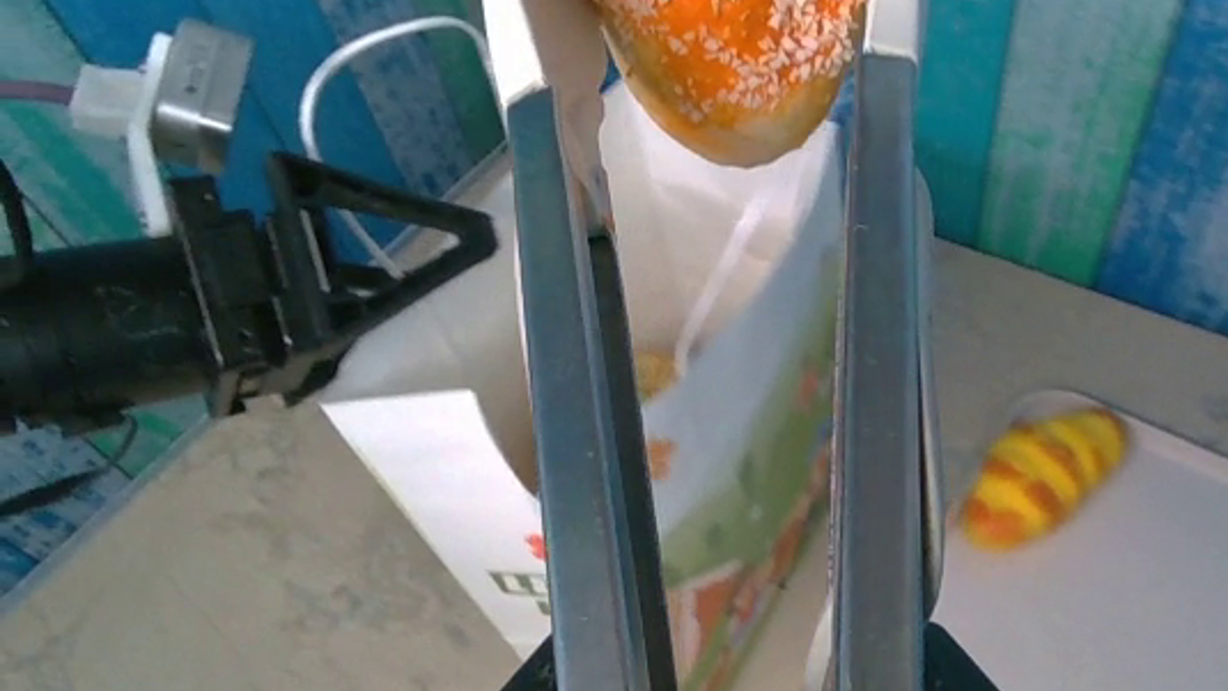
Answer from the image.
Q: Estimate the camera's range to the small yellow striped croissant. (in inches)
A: The depth at the small yellow striped croissant is 20.7 in.
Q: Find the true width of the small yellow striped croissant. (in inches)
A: A gripper closing on the small yellow striped croissant needs an opening of about 2.4 in.
